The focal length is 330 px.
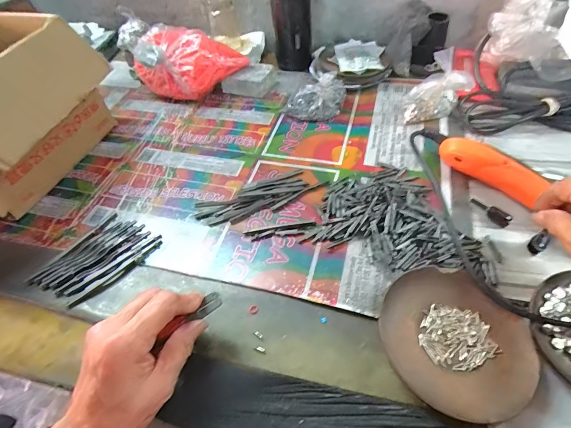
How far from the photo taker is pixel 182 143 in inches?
18.37

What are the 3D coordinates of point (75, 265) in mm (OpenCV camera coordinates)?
(-214, 52, 333)

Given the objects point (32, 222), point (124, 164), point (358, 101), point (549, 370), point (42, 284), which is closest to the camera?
point (549, 370)

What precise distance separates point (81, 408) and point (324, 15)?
0.633m

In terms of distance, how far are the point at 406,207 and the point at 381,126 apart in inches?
6.53

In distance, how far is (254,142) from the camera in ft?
1.501

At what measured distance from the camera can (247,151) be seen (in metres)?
0.448

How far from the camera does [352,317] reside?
0.286 metres

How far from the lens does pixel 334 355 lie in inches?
10.48

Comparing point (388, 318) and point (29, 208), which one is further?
point (29, 208)

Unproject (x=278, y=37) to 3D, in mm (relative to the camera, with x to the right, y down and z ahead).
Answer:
(-12, -299, 553)

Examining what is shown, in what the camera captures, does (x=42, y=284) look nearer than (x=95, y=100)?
Yes

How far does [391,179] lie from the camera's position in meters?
0.387

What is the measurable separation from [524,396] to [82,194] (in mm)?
484

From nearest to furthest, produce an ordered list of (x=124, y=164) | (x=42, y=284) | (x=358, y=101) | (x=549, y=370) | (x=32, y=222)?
1. (x=549, y=370)
2. (x=42, y=284)
3. (x=32, y=222)
4. (x=124, y=164)
5. (x=358, y=101)

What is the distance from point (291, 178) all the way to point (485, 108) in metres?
0.297

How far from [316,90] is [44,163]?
36.3 cm

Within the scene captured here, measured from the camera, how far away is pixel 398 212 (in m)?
0.339

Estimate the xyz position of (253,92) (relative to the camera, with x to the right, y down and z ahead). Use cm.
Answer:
(-5.2, -19.6, 52.9)

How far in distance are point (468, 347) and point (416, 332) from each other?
4.0cm

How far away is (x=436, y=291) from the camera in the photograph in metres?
0.282

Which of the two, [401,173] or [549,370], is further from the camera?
[401,173]

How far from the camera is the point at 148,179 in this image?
42.1 centimetres
